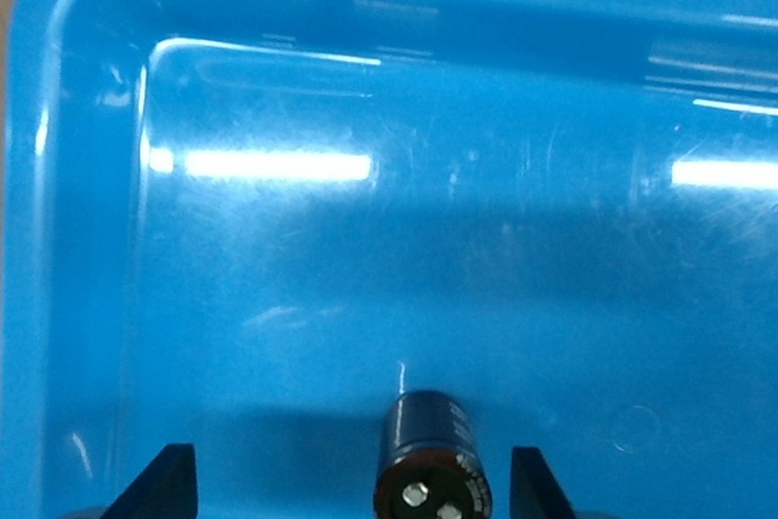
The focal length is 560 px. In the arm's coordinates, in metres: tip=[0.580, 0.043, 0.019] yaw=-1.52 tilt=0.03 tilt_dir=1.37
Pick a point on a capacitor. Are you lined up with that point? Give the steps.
Capacitor: pixel (431, 472)
Spot straight below the gripper: (359, 449)
Error right in the image ≈ 0.023 m
Error up in the image ≈ 0.013 m (measured parallel to the ground, though from here the point appears below the landing spot)
Image right, in the arm's axes = (cos(yaw), sin(yaw)) = (cos(-1.52), sin(-1.52)) = (0.051, -0.999)
Image up, in the arm's axes = (-sin(yaw), cos(yaw)) = (0.999, 0.051)
Move = error right × image right + error up × image up = 0.023 × (0.051, -0.999) + 0.013 × (0.999, 0.051) = (0.014, -0.022) m
New position = tip + move = (0.580, 0.043) + (0.014, -0.022) = (0.594, 0.021) m
Length of the move = √(0.014² + (-0.022)²) = 0.026 m
Lined up (within 0.02 m)? 0.026 ≥ 0.02, so no
